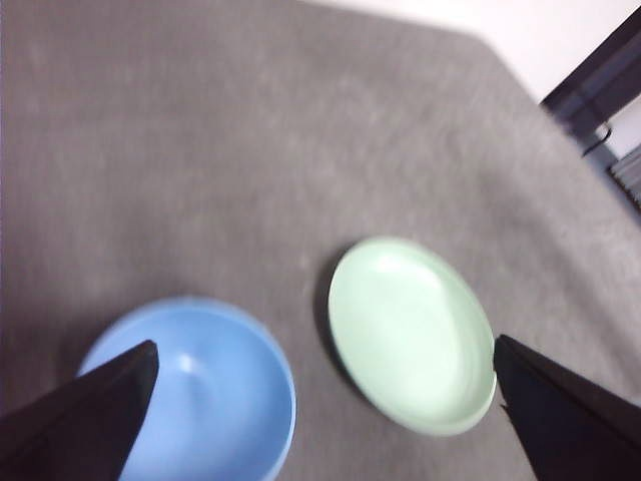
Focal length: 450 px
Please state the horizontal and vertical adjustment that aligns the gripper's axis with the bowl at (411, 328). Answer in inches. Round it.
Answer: 3 inches to the right, then 7 inches down
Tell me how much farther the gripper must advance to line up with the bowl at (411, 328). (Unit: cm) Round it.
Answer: ~30 centimetres
